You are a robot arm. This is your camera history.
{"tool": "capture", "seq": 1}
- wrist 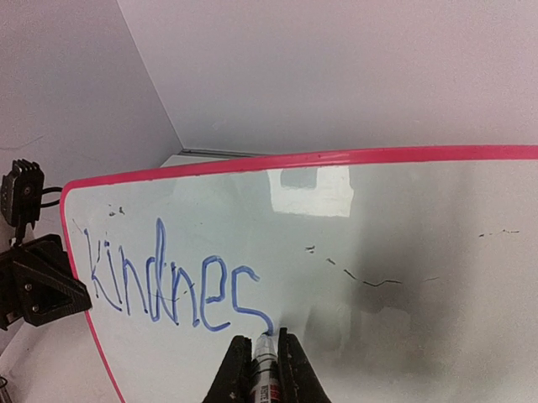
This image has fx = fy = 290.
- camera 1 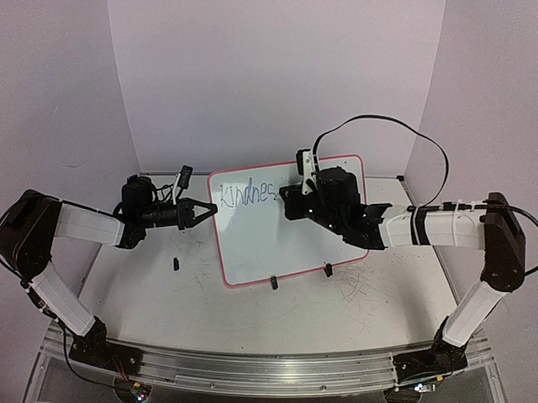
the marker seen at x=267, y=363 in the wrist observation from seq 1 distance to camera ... 7.2 cm
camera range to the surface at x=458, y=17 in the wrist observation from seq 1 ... 27.6 cm
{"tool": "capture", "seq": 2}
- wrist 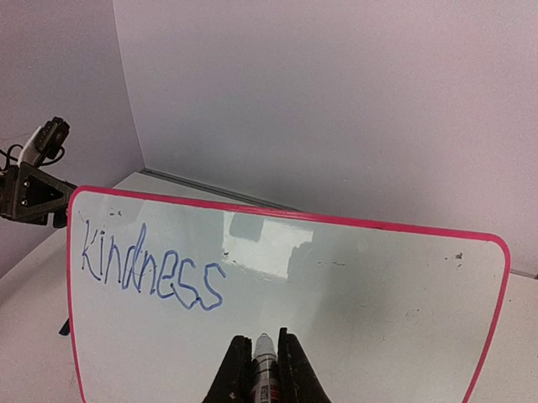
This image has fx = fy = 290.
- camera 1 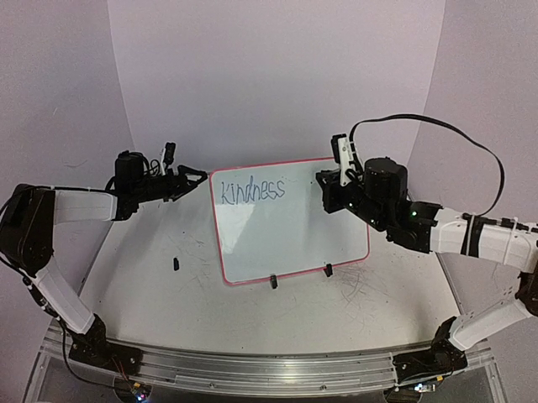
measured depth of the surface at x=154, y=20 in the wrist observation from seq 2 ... 57.2 cm
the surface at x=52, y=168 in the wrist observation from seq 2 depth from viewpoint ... 59.8 cm
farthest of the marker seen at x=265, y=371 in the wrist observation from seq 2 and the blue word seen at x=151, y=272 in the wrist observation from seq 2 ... The blue word
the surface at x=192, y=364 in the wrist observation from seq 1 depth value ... 16.4 cm
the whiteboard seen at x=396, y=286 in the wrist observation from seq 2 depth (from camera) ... 20.7 cm
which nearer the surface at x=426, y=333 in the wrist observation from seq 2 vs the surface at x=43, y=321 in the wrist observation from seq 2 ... The surface at x=426, y=333 in the wrist observation from seq 2
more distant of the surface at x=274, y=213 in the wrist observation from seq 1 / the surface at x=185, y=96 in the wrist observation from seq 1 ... The surface at x=185, y=96 in the wrist observation from seq 1
